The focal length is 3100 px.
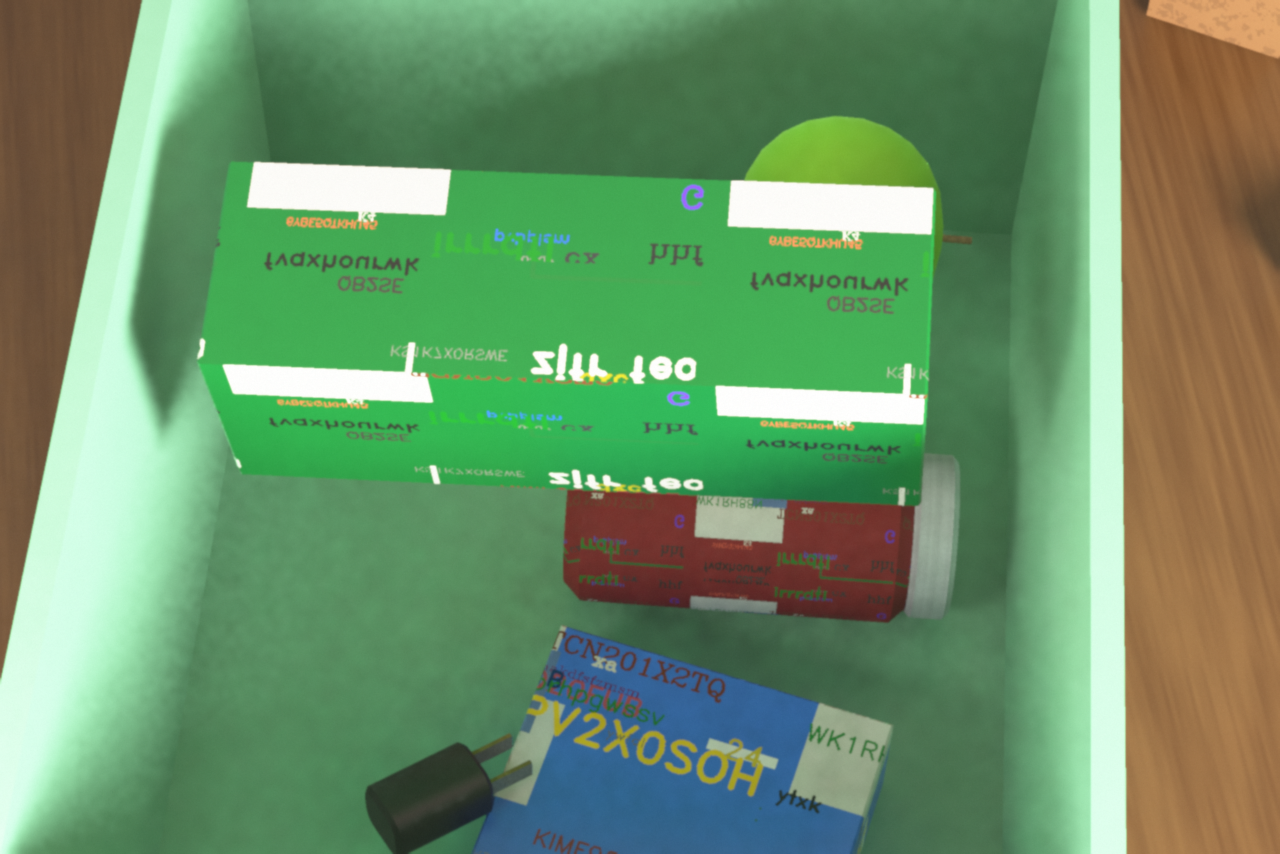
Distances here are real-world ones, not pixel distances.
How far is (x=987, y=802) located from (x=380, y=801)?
21.3cm

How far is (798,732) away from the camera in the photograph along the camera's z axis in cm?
101.4

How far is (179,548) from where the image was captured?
1035 millimetres

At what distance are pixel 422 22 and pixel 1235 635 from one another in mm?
359

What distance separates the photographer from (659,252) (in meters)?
0.906

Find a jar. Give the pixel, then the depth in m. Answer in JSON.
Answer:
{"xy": [768, 552], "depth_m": 1.043}

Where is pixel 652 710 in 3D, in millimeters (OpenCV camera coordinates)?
(4, 93, 1018)

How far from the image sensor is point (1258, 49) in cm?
122.8

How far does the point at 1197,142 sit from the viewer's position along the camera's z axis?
3.956ft

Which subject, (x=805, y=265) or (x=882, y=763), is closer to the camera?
(x=805, y=265)

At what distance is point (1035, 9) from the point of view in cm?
106.6

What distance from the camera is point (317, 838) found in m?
1.041

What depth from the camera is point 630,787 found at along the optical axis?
1.003 m

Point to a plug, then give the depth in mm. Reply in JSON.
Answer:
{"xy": [438, 794], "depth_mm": 980}

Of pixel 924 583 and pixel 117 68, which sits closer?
pixel 924 583

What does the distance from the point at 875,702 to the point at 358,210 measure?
10.85 inches

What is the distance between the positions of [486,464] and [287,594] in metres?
0.173

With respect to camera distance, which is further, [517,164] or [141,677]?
[517,164]

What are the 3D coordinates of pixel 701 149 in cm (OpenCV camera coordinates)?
(2.3, -10.3, 114.7)
